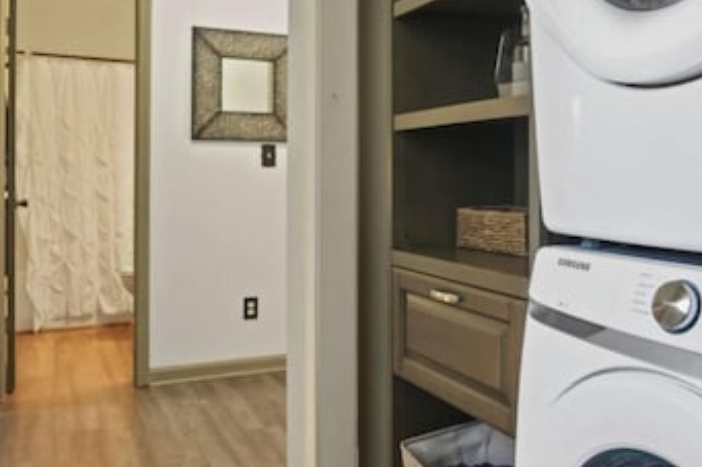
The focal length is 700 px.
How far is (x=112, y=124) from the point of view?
195 inches

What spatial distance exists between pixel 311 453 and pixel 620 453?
4.26ft

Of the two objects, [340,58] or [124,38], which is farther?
[124,38]

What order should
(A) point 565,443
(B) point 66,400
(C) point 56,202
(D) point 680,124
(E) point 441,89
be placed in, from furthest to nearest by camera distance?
(C) point 56,202
(B) point 66,400
(E) point 441,89
(A) point 565,443
(D) point 680,124

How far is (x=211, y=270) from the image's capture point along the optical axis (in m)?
3.76

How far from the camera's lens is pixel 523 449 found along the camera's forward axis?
0.97 meters

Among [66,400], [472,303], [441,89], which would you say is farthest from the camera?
[66,400]

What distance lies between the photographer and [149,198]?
3.59 m

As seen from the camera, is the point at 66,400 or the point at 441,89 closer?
the point at 441,89

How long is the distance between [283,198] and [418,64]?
87.9 inches

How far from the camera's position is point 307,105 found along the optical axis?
1966mm

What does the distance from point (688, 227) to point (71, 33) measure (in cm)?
485

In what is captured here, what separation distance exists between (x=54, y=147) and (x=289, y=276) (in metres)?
3.27

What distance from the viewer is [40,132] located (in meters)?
4.80

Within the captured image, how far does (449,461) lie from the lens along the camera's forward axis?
1612 mm

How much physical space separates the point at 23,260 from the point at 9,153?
1509 mm

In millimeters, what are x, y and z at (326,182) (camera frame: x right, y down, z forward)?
(-63, -144, 1925)

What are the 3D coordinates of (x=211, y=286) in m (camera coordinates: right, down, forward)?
(-0.72, 0.27, 3.76)

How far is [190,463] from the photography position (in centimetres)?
268

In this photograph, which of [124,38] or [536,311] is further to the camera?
[124,38]

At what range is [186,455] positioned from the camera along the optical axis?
9.02 feet

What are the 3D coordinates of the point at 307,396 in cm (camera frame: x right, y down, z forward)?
(-11, 45, 201)

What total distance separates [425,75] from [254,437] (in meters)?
1.82
